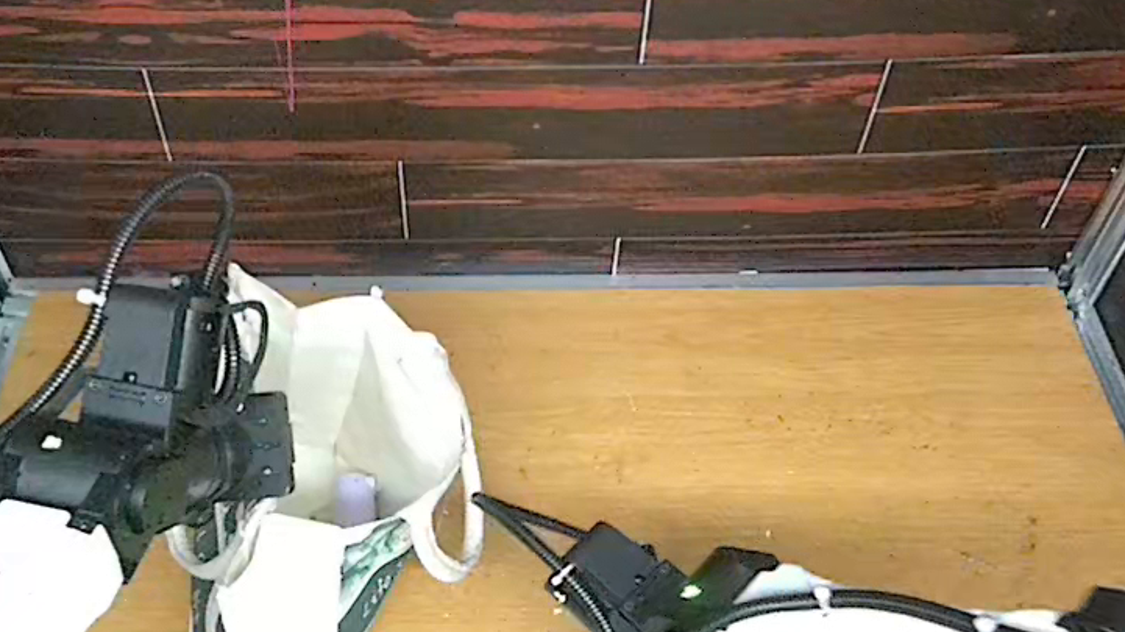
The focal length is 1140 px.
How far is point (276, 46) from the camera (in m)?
1.010
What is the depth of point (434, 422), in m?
0.908
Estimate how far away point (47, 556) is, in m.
0.507
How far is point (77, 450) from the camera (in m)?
0.545
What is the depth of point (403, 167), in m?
1.128
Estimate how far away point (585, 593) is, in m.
0.737
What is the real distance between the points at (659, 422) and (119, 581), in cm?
65.6
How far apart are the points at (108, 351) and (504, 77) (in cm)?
57.6
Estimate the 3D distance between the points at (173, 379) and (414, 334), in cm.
28.8
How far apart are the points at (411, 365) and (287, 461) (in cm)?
20.4
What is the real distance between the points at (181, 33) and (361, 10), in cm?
16.0
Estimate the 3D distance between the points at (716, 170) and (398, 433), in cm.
44.0
